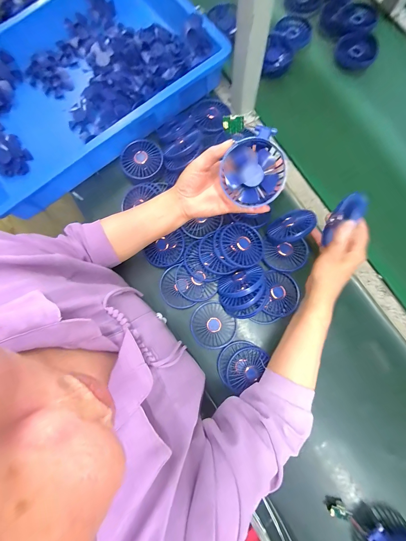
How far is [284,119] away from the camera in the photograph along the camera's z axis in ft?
1.982

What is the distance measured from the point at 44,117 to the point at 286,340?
716 millimetres

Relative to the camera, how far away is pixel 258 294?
15.42 inches

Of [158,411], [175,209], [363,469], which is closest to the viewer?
[158,411]

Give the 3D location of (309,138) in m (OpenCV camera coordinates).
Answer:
(0.288, -0.358, 0.626)

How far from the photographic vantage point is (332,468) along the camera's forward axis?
40.2 centimetres

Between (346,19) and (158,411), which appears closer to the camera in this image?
(158,411)

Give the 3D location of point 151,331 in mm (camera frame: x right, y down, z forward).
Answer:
(-72, 86, 324)

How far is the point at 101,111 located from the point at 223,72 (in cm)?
27.8

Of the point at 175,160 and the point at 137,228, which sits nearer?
the point at 137,228

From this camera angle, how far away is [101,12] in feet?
1.812

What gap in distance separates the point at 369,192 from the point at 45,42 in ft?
2.927

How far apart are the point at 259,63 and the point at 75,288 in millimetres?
489

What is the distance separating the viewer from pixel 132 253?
41.3cm

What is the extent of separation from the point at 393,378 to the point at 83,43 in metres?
0.981

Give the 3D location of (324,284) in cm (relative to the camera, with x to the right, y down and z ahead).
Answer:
(17.7, 2.1, 33.9)

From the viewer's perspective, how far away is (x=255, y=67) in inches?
16.49

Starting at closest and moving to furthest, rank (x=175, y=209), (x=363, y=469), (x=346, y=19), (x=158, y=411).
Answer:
(x=158, y=411), (x=175, y=209), (x=363, y=469), (x=346, y=19)

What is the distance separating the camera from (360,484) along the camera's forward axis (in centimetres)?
40.5

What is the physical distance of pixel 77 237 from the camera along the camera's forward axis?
1.211ft

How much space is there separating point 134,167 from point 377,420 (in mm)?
669

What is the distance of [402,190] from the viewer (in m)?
0.596
